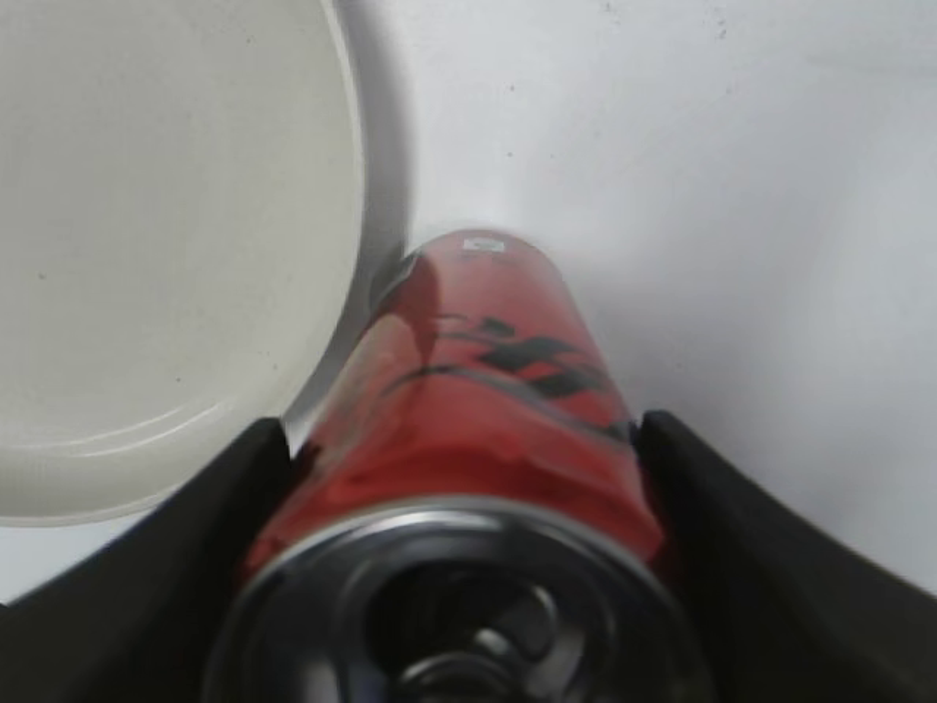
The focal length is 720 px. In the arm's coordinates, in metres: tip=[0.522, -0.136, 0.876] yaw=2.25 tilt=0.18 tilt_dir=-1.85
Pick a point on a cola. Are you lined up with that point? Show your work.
Cola: pixel (483, 402)
Where the gripper would land: (464, 475)
Offset right in the picture: about 0.005 m
Offset up in the picture: about 0.024 m
Picture right, in the arm's axes = (cos(yaw), sin(yaw)) = (cos(2.25), sin(2.25)) = (-0.628, 0.778)
Picture up, in the arm's axes = (-sin(yaw), cos(yaw)) = (-0.778, -0.628)
Move = offset right * picture right + offset up * picture up = 0.005 * (-0.628, 0.778) + 0.024 * (-0.778, -0.628) = (-0.022, -0.011) m
Goal = tip + move = (0.522, -0.136) + (-0.022, -0.011) = (0.500, -0.147) m
Length of the move = sqrt((-0.022)^2 + (-0.011)^2) = 0.025 m
Lined up (within 0.02 m)? 0.025 >= 0.02, so no
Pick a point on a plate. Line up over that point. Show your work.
Plate: pixel (161, 221)
Where the gripper would land: (464, 475)
Offset right in the picture: about -0.093 m
Offset up in the picture: about 0.029 m
Picture right, in the arm's axes = (cos(yaw), sin(yaw)) = (cos(2.25), sin(2.25)) = (-0.628, 0.778)
Picture up, in the arm's axes = (-sin(yaw), cos(yaw)) = (-0.778, -0.628)
Move = offset right * picture right + offset up * picture up = -0.093 * (-0.628, 0.778) + 0.029 * (-0.778, -0.628) = (0.036, -0.091) m
Goal = tip + move = (0.522, -0.136) + (0.036, -0.091) = (0.558, -0.227) m
Length of the move = sqrt(0.036^2 + (-0.091)^2) = 0.098 m
Lined up already (within 0.02 m)? 0.098 >= 0.02, so no
